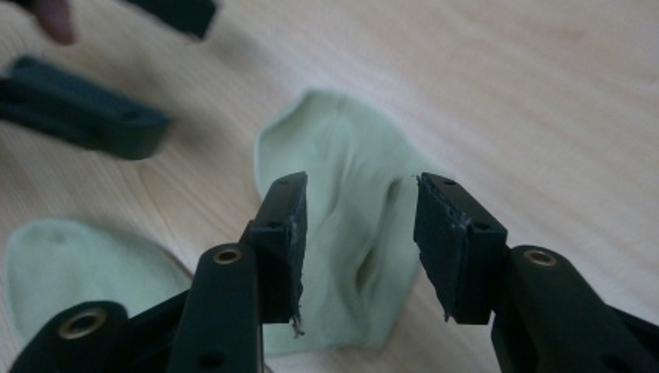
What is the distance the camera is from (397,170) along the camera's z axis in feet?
0.535

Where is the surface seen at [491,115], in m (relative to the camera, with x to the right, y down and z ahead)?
(0.083, -0.036, 0.172)

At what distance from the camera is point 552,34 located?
0.621ft

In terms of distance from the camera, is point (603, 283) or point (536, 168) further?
point (536, 168)

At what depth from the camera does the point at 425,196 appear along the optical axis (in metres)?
0.096

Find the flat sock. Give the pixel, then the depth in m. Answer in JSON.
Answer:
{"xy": [76, 263], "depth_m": 0.150}

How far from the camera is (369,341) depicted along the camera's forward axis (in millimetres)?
136

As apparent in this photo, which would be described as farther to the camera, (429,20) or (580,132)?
(429,20)

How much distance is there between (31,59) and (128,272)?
8.3 centimetres

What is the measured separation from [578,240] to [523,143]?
1.97 inches

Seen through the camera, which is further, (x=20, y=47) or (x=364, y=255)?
(x=20, y=47)

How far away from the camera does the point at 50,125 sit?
0.332 ft

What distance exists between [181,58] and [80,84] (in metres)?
0.110

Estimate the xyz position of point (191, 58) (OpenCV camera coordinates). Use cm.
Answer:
(-8.1, -7.5, 19.8)

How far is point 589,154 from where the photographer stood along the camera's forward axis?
16.1cm

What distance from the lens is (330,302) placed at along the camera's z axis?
0.466 ft

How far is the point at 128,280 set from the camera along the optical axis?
0.447 ft

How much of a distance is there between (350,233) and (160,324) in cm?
9.9
